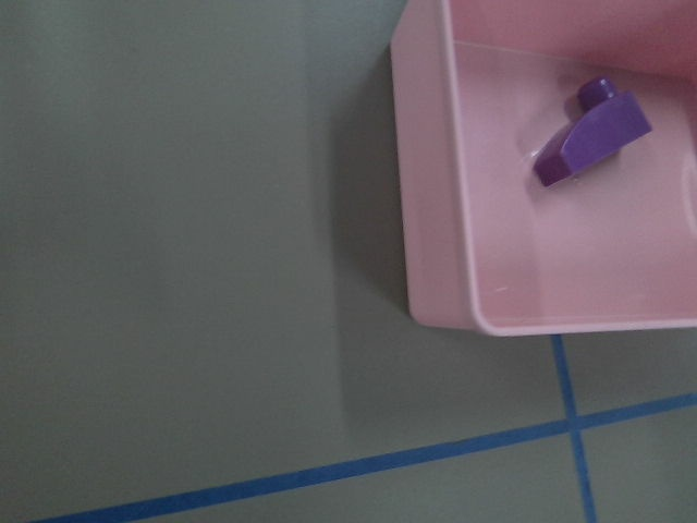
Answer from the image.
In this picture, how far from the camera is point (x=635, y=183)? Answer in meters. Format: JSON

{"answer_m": 0.427}

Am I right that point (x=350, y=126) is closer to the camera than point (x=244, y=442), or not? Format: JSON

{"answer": false}

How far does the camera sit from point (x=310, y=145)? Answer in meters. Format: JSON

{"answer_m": 0.355}

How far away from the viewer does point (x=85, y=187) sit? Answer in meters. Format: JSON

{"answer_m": 0.309}

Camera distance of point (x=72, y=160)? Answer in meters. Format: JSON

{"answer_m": 0.310}

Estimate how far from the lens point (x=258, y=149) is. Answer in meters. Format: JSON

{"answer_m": 0.344}

